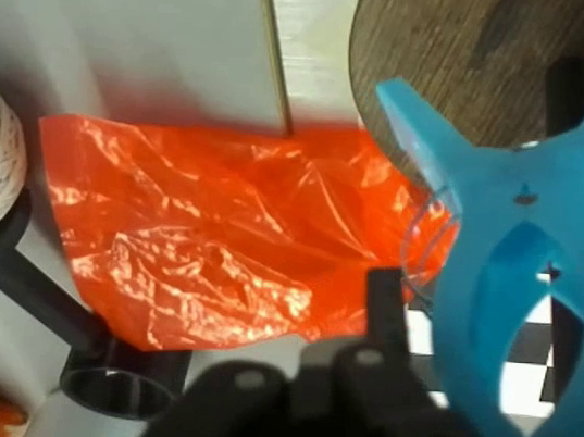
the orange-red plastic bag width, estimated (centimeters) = 16
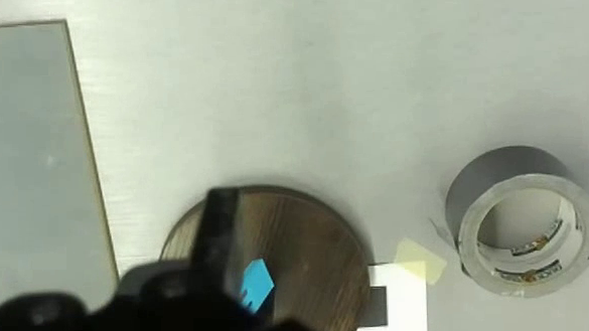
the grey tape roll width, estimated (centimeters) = 10
